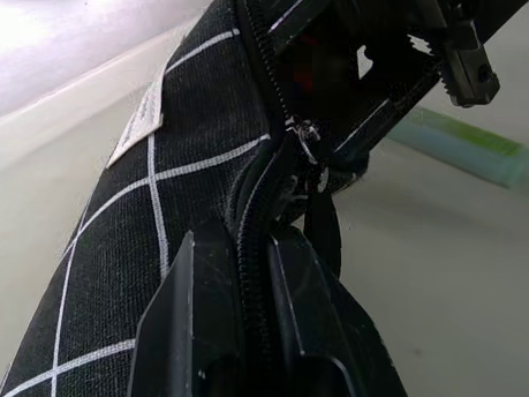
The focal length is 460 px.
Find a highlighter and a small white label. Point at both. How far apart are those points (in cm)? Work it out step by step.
Highlighter: at (466, 144), depth ≈ 23.2 cm
Small white label: at (138, 125), depth ≈ 14.2 cm
Offset across the image ≈ 15.6 cm
Depth offset = 23.2 − 14.2 = 9.0 cm
Distance = √(offset across the image² + depth offset²) = √(15.6² + 9.0²) = 18.0 cm
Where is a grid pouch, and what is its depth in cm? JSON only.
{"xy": [167, 224], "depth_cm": 11.1}
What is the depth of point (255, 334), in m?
0.071
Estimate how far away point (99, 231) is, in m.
0.123
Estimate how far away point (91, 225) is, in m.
0.129
